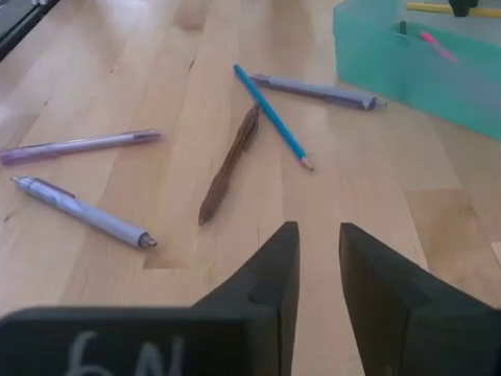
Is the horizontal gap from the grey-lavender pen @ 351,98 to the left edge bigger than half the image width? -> yes
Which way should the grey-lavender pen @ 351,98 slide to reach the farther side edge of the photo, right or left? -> left
